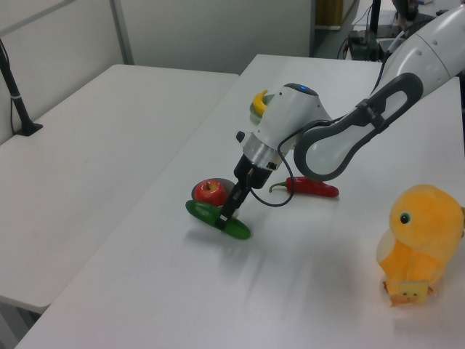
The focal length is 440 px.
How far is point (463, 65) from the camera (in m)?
0.796
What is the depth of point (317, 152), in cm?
79.6
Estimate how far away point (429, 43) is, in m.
0.788
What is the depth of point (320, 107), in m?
0.879
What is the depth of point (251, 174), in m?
0.926
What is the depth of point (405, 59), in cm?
79.4
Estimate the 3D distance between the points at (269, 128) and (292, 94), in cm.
8.2
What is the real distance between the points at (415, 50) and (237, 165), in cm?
40.6
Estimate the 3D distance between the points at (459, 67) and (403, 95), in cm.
12.3
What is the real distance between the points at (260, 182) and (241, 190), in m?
0.043
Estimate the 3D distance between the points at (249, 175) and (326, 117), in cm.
19.6
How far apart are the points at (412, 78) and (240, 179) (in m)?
0.382
